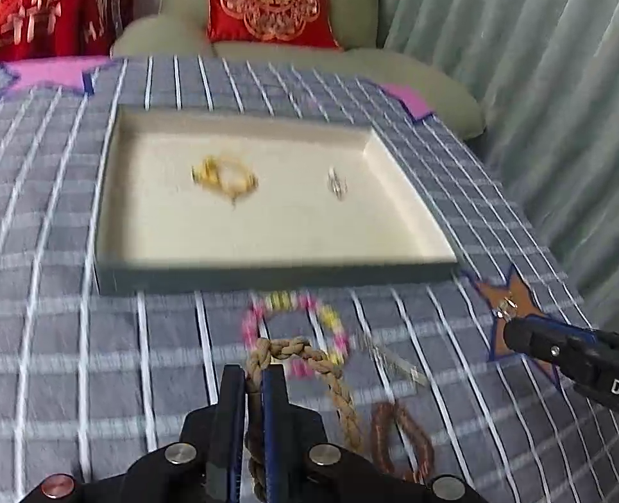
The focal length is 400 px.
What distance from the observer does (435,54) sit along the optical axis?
4.042ft

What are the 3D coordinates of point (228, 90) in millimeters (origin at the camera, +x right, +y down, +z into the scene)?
(-105, -222, 504)

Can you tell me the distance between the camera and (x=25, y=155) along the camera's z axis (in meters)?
0.312

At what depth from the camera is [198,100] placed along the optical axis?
0.465 m

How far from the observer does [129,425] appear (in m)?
0.191

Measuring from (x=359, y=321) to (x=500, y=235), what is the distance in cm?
27.3

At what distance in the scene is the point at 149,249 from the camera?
278 millimetres

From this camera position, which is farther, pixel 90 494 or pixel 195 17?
pixel 195 17

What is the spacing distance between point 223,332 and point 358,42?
133.5 centimetres

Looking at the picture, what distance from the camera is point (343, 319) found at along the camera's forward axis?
11.41 inches

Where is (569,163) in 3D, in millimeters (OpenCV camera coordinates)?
(662, -226, 827)

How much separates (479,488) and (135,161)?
0.399 meters

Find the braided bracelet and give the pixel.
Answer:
(337, 381)

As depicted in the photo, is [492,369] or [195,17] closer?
[492,369]

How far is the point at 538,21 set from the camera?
80.0cm

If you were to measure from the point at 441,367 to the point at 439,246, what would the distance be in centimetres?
11.9

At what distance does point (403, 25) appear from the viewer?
4.320 feet

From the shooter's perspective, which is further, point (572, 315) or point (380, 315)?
point (572, 315)
